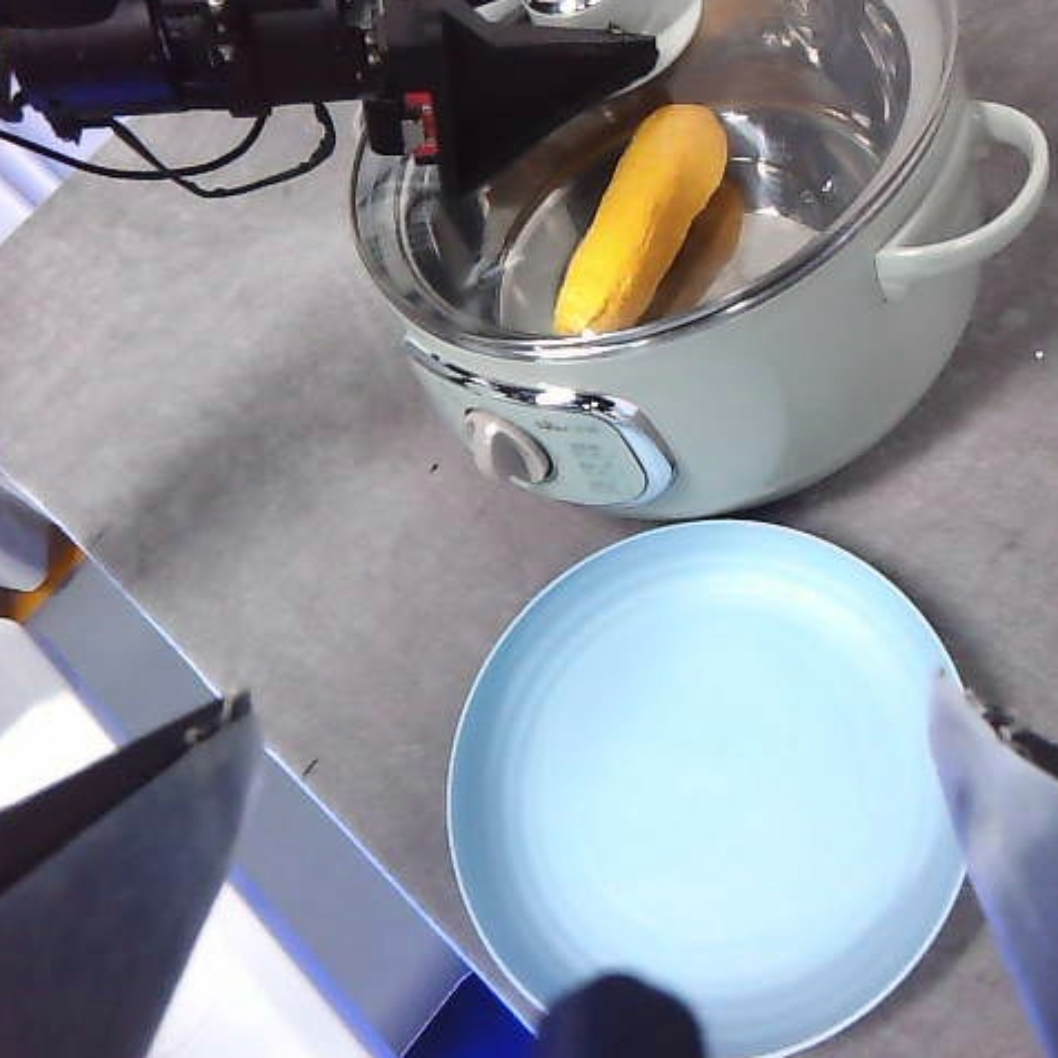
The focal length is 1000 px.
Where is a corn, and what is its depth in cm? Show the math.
Pixel: (639, 214)
Opposite edges: (600, 203), (683, 247)
Span in pixels = sqrt((683 - 600)^2 + (247 - 203)^2) = 94 px
Actual span: about 4.0 cm
Distance from the camera = focal length * actual span / span in pixels = 1000 * 4.0 / 94 = 42.6 cm
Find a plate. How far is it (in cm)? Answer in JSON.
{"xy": [707, 772], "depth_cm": 38.9}
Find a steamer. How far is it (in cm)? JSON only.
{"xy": [761, 372], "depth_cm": 34.8}
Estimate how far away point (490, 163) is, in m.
0.413
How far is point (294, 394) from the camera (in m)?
0.582
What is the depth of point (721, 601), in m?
0.419
